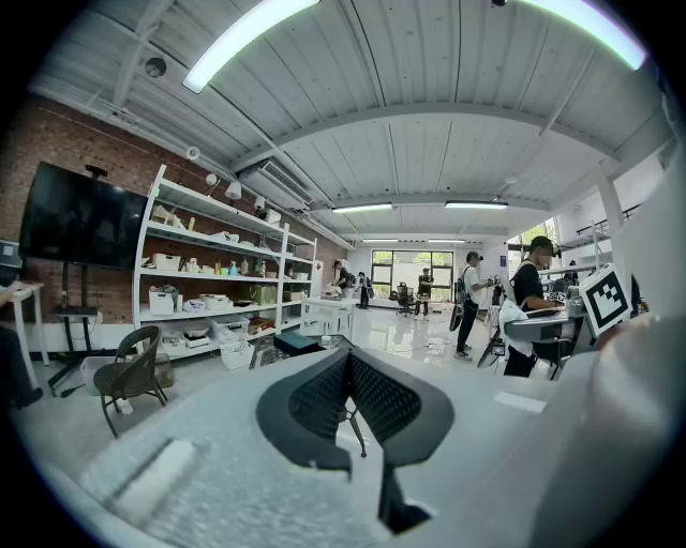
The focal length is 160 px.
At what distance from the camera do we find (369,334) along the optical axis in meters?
3.227

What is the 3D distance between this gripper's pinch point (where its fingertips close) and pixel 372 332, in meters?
3.542

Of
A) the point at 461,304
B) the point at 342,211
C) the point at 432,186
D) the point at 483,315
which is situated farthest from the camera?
the point at 483,315

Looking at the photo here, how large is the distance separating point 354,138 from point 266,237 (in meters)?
2.291

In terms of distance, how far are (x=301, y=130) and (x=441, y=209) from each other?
326.9 cm

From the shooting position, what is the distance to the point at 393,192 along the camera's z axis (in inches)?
115.01

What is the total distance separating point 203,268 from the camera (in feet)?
4.943

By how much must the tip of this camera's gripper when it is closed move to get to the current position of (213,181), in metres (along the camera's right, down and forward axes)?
(-1.561, -1.116, 1.347)

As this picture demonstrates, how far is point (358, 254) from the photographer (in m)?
6.020

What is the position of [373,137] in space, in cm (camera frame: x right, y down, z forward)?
(35.3, -167.7, 167.6)

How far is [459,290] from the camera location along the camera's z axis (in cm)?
225.6

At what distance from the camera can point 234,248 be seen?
202.9 cm

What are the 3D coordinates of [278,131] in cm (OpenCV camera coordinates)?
(-84.6, -176.9, 157.7)

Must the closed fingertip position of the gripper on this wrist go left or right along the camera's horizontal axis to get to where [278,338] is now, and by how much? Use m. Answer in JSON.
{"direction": "left", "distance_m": 0.396}

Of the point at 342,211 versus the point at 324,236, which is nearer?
the point at 342,211

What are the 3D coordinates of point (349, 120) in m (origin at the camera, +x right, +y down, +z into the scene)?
(0.048, -1.558, 1.313)

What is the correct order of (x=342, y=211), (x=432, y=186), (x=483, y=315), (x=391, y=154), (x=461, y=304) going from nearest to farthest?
(x=391, y=154)
(x=461, y=304)
(x=432, y=186)
(x=342, y=211)
(x=483, y=315)

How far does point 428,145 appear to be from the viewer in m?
1.643

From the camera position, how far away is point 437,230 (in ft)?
14.174

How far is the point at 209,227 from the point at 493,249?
771.6cm

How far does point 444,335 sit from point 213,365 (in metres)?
4.050

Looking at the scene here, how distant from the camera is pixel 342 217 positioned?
14.743ft

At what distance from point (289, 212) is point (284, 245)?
123.5 centimetres

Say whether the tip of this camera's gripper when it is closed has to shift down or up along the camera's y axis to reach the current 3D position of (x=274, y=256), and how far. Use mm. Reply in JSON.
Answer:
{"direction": "up", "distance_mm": 291}

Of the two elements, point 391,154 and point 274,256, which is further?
point 274,256

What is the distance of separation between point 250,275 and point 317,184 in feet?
6.851

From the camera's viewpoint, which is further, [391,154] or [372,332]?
[372,332]
